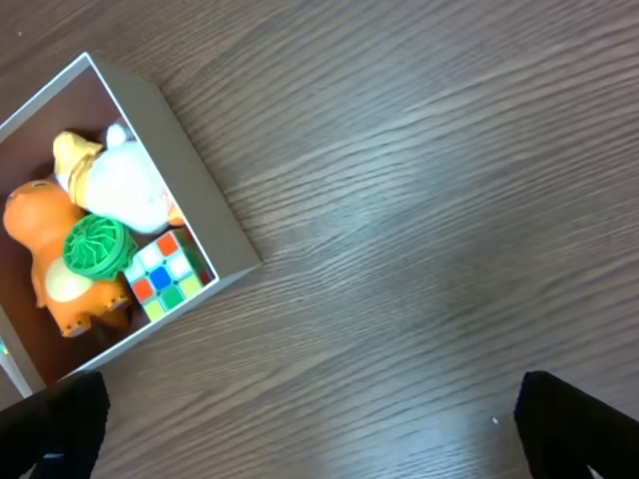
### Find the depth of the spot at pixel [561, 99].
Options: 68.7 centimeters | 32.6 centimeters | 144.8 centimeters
32.6 centimeters

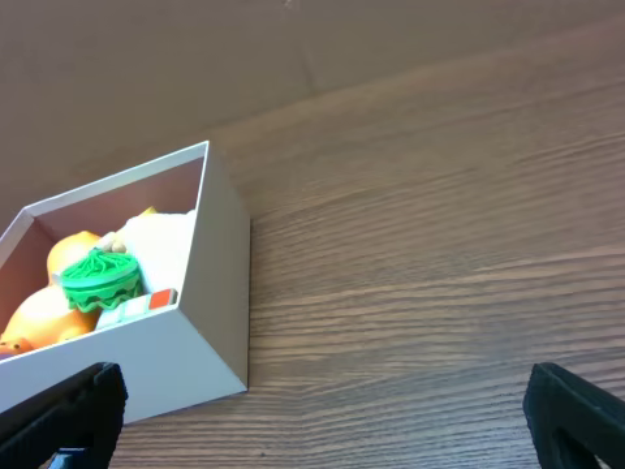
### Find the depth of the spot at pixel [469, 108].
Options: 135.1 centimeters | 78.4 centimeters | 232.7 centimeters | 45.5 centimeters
45.5 centimeters

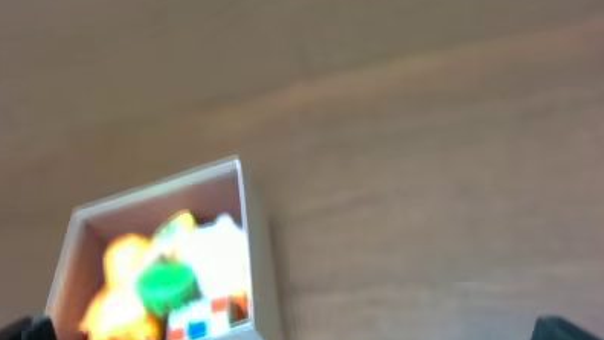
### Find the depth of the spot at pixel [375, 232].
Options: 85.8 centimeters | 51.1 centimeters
51.1 centimeters

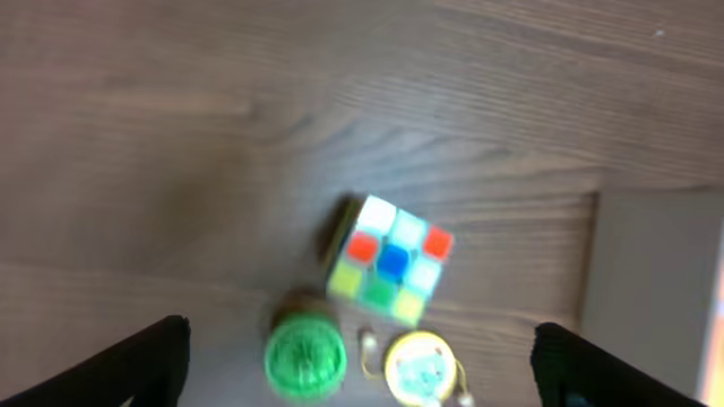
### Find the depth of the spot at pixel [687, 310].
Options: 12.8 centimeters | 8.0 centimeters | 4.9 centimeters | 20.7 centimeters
20.7 centimeters

